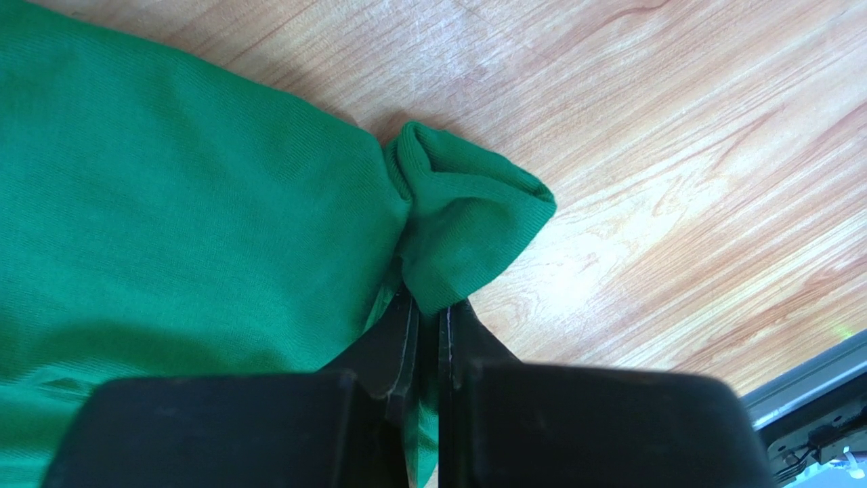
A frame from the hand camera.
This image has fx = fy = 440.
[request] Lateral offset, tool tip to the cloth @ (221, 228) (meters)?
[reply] Close to 0.06 m to the left.
